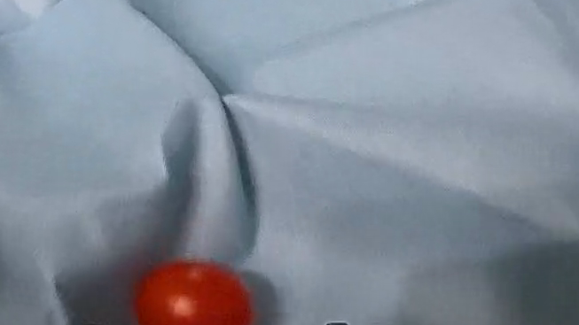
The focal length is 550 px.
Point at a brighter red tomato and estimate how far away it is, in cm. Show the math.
Position in the image: (191, 307)
Opposite edges: (135, 309), (253, 309)
Span in pixels = 253 - 135 = 118 px
True span ≈ 2.9 cm
Distance from the camera = focal length * true span / span in pixels = 550 * 2.9 / 118 = 13.5 cm
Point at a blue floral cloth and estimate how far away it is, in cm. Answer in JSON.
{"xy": [477, 51], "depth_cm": 15.2}
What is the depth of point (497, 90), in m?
0.142
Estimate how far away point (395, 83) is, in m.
0.151
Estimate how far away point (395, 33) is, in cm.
16.6
